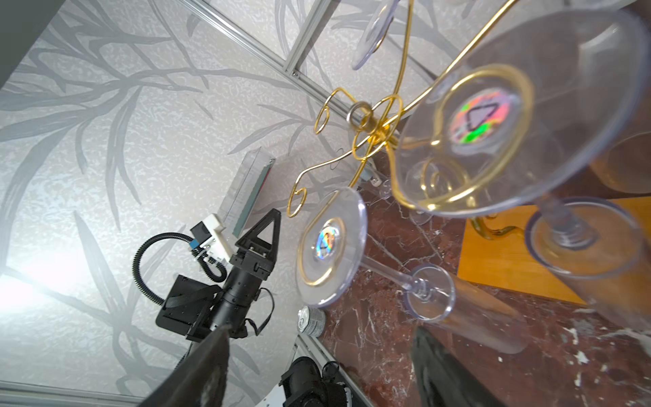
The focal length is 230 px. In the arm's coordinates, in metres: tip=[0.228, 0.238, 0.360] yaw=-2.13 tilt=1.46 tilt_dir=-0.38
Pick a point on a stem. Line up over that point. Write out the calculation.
Stem: at (412, 284)
Where the gripper would land: (342, 344)
Offset right in the image ≈ -0.008 m, ignoring height (the point only appears right of the landing spot because of the viewpoint)
Offset up in the image ≈ 0.059 m
Image right, in the arm's axes = (cos(yaw), sin(yaw)) = (cos(-2.13), sin(-2.13)) = (-0.531, -0.848)
Image up, in the arm's axes = (-sin(yaw), cos(yaw)) = (0.848, -0.531)
Move = offset right × image right + offset up × image up = -0.008 × (-0.531, -0.848) + 0.059 × (0.848, -0.531) = (0.054, -0.025) m
Target = tip + move = (0.228, 0.238) + (0.054, -0.025) = (0.282, 0.213) m
Distance to move = √(0.054² + (-0.025)²) = 0.060 m
Lined up already (within 0.02 m)? 0.060 ≥ 0.02, so no
